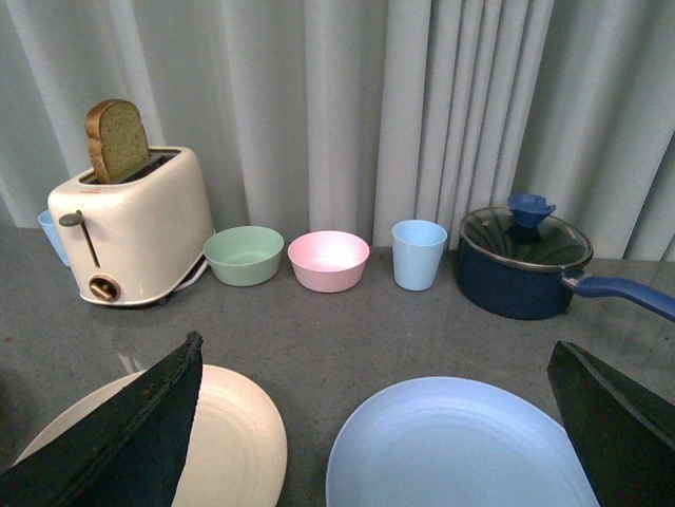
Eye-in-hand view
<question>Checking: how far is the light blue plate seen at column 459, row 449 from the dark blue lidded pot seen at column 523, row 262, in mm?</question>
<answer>236 millimeters.</answer>
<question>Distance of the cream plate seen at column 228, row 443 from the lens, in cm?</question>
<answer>37.6 centimeters.</answer>
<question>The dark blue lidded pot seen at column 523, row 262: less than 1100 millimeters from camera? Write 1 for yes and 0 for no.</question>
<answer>1</answer>
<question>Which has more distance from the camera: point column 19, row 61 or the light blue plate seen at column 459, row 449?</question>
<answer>Point column 19, row 61.</answer>
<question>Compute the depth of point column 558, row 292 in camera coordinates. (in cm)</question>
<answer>51.8 centimeters.</answer>
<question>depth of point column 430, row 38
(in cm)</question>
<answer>53.9 centimeters.</answer>
